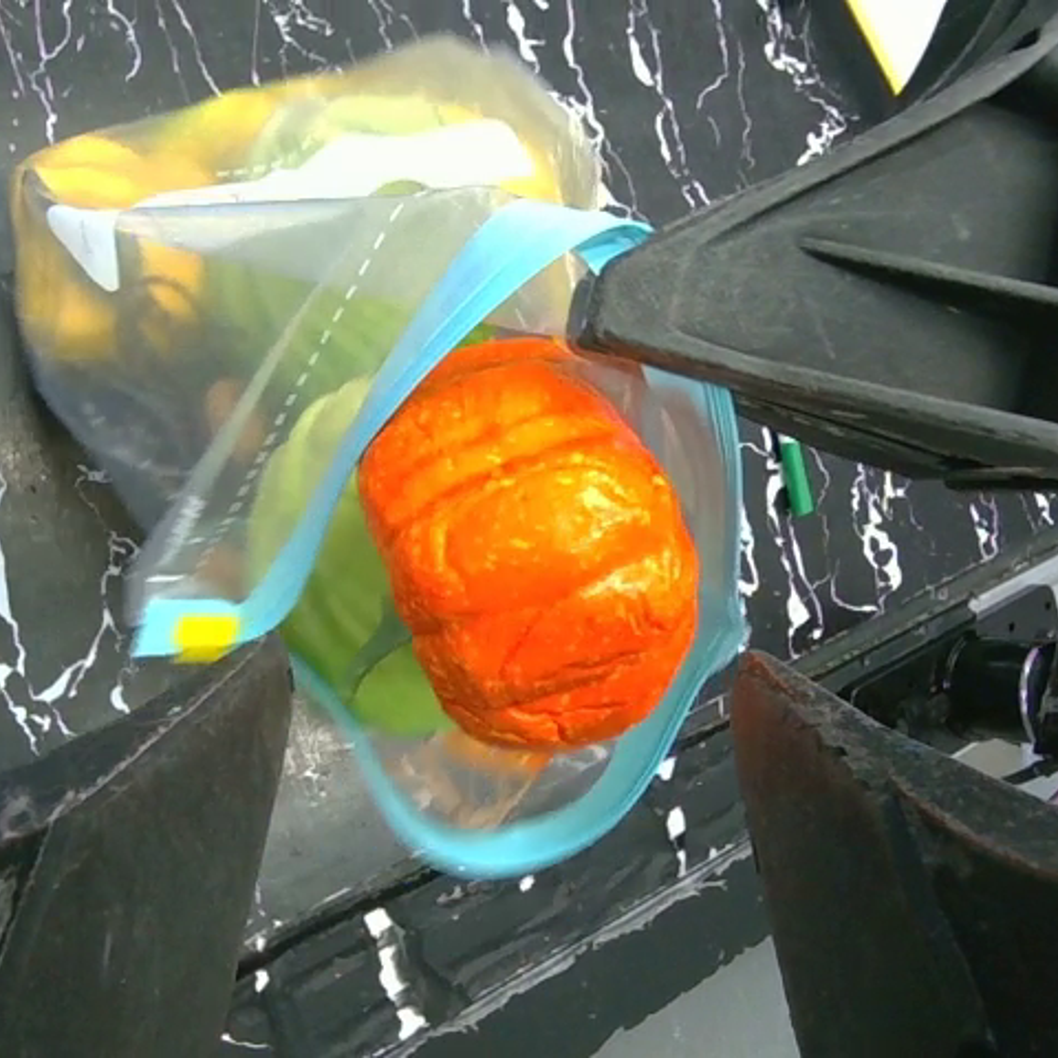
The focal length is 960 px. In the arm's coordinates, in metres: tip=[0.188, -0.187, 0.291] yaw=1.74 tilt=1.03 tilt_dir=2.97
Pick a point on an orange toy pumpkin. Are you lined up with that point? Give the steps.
Orange toy pumpkin: pixel (525, 519)
Spot straight below the gripper: (505, 658)
Error right in the picture ≈ -0.003 m
Error up in the picture ≈ 0.021 m
Picture right, in the arm's axes = (cos(yaw), sin(yaw)) = (cos(1.74), sin(1.74)) = (-0.168, 0.986)
Picture up, in the arm's axes = (-sin(yaw), cos(yaw)) = (-0.986, -0.168)
Move = error right · picture right + error up · picture up = -0.003 · (-0.168, 0.986) + 0.021 · (-0.986, -0.168) = (-0.020, -0.006) m
New position = tip + move = (0.188, -0.187) + (-0.020, -0.006) = (0.168, -0.193) m
Distance to move = √((-0.020)² + (-0.006)²) = 0.021 m
Lined up (within 0.02 m)? 0.021 ≥ 0.02, so no
